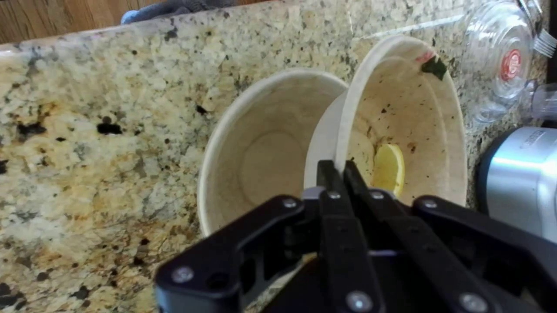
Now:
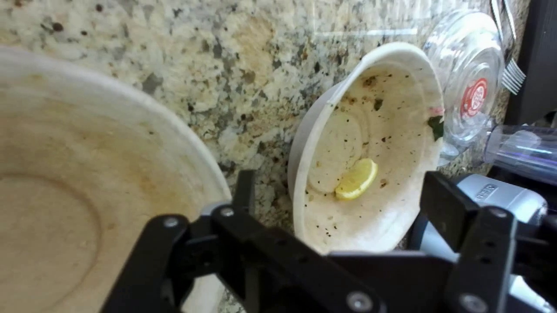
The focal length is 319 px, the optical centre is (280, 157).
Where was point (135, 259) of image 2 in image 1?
on the gripper
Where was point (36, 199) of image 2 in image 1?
[289, 141]
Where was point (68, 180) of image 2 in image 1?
[297, 133]
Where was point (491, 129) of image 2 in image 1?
[533, 89]
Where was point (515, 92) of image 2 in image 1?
[550, 55]
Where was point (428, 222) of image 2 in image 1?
[490, 166]
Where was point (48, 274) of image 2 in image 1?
[290, 182]
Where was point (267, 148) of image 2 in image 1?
hidden
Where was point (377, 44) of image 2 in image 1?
[432, 40]
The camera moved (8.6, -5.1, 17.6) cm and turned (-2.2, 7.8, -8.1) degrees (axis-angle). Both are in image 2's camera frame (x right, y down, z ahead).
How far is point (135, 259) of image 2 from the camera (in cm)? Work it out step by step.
Same point in image 1: it moves with the camera, so can't triangulate
Estimated depth ≈ 9.1 cm
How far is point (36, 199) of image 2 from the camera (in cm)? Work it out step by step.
Same point in image 1: (289, 141)
Lens distortion: small
Without the rotation = (289, 141) rotated by (2.2, -7.8, 8.1) degrees = (249, 127)
Disparity in x = 249 − 36 = 213 px
Pixels from centre = 249 − 280 = -31 px
Depth = (focal length × move right − pixels from centre × move ahead) ÷ disparity = (319 × 8.6 − (-31) × 17.6) ÷ 213 = (2743.4 − (-545.6)) ÷ 213 = 3289 ÷ 213 = 15.4 cm
